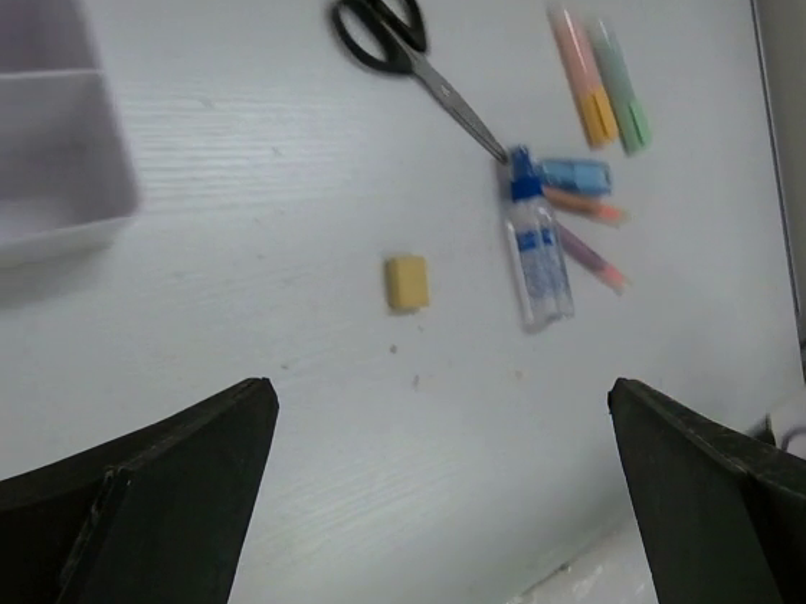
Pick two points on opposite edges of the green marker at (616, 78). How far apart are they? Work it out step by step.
Actual size ≈ 11.8 cm
Edge pixels: (597, 19), (641, 150)
Size in pixels = sqrt((641 - 597)^2 + (150 - 19)^2) = 138 px
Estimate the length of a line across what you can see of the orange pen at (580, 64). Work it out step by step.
Actual size ≈ 11.7 cm
Edge pixels: (562, 7), (605, 143)
Size in pixels = sqrt((605 - 562)^2 + (143 - 7)^2) = 143 px
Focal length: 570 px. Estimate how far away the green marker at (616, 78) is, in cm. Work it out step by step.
Depth = focal length * actual size / size in pixels = 570 * 11.8 / 138 = 48.7 cm
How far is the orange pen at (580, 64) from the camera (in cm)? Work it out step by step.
Depth = focal length * actual size / size in pixels = 570 * 11.7 / 143 = 46.6 cm
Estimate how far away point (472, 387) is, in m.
0.40
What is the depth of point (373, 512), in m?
0.35
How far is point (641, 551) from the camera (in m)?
0.50
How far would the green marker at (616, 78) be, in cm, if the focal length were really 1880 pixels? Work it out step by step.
Depth = focal length * actual size / size in pixels = 1880 * 11.8 / 138 = 160.8 cm
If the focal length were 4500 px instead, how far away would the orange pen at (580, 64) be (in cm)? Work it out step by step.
Depth = focal length * actual size / size in pixels = 4500 * 11.7 / 143 = 368.2 cm
